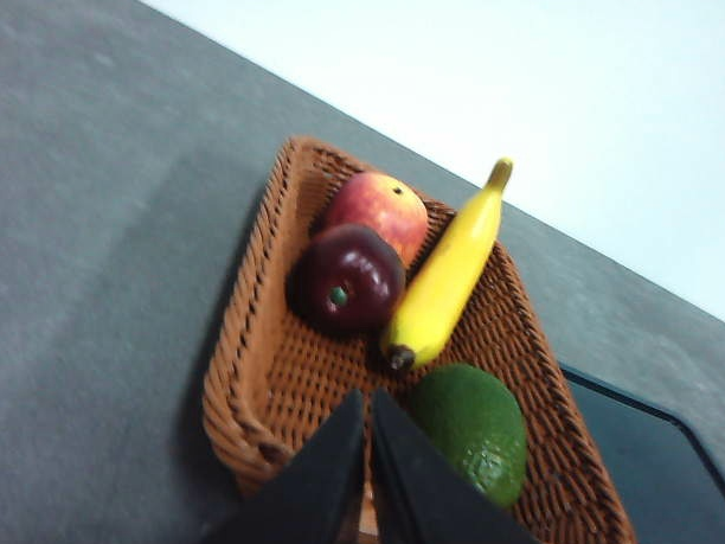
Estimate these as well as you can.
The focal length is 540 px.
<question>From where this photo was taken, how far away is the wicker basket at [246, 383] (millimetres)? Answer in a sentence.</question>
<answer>That's 191 mm.</answer>
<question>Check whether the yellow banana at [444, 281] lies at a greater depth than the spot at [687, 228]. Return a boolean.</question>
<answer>false</answer>
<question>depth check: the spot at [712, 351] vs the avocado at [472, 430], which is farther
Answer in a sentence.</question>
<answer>That's the spot at [712, 351].</answer>
